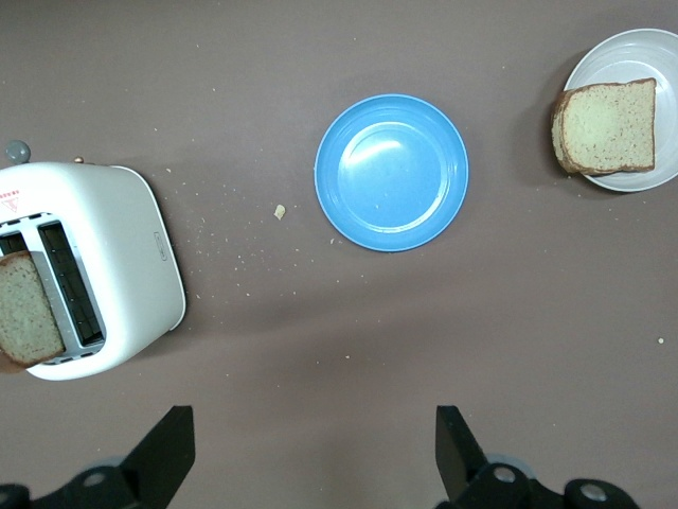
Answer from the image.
Query: Side of the toaster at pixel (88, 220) with respect to the end effector: left or right?
Result: Left.
Query: Along the approach direction, how far is the blue plate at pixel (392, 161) past the fingertips? No need to be exact.
Result: 39 cm.
Query: After a 10 cm push forward along its pointing axis, is the end effector still shy of the toaster?
Result: Yes.
